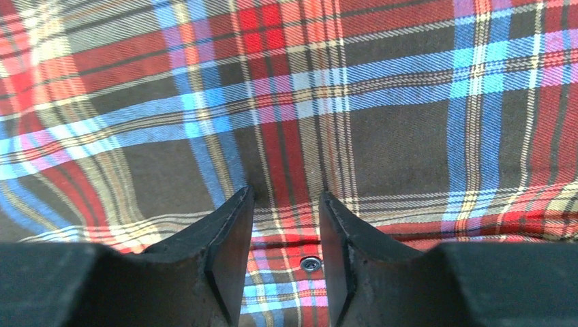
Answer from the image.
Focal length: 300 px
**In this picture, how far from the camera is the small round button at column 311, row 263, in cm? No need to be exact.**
17 centimetres.

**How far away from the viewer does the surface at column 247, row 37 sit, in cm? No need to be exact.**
12 centimetres.

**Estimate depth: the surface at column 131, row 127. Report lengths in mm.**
141 millimetres.

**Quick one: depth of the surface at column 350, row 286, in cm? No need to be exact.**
7 centimetres.

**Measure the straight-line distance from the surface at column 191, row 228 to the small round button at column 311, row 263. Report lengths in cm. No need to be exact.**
9 centimetres.

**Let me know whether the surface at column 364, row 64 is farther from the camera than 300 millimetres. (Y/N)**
N.

